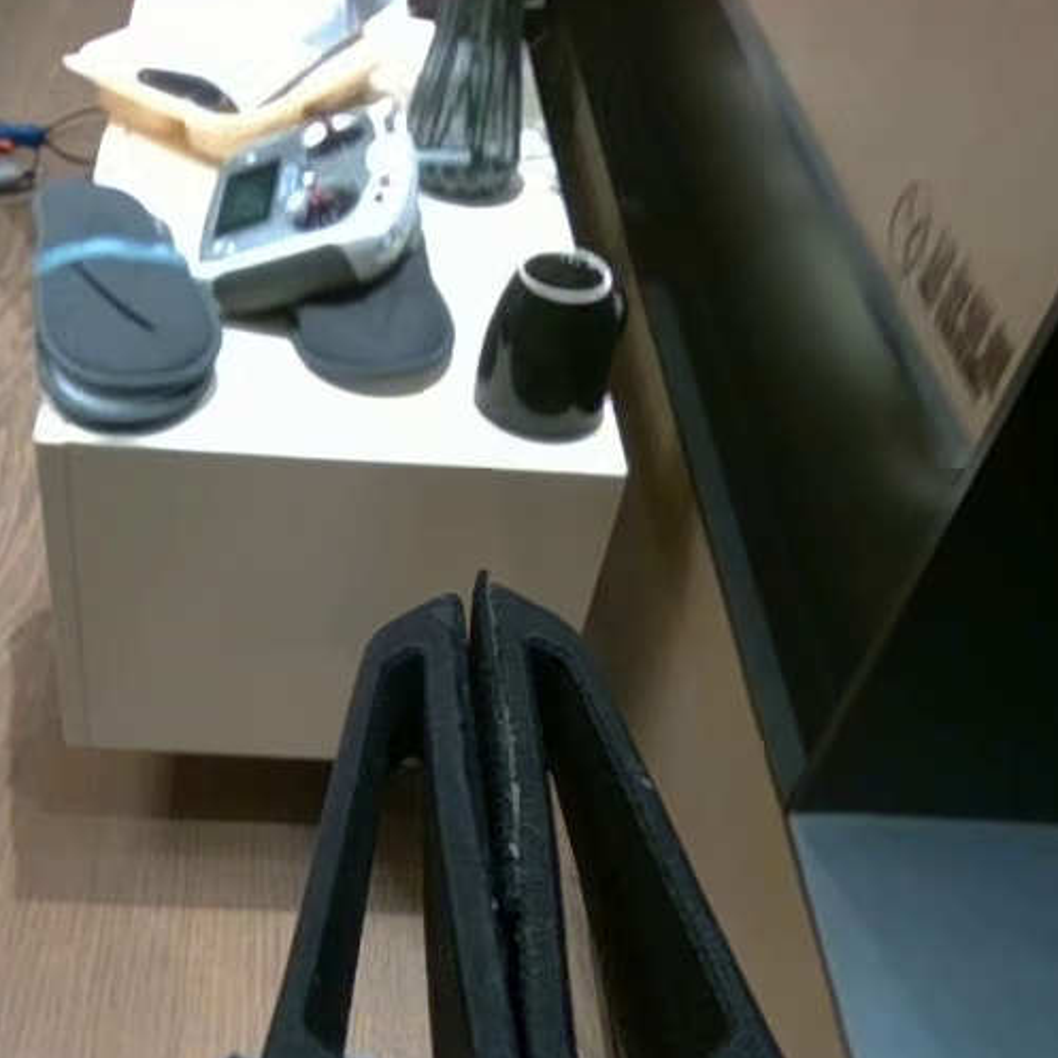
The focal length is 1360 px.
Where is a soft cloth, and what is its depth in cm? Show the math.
Location: (124, 309)
Edges: (36, 306), (211, 303)
Apparent size = √((211 - 36)² + (306 - 303)²) = 175 px
Real size ≈ 11.2 cm
Depth = focal length · real size / apparent size = 1360 · 11.2 / 175 = 87.0 cm
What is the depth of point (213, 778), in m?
1.180
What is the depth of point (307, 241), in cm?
89.8
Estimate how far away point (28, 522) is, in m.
1.382
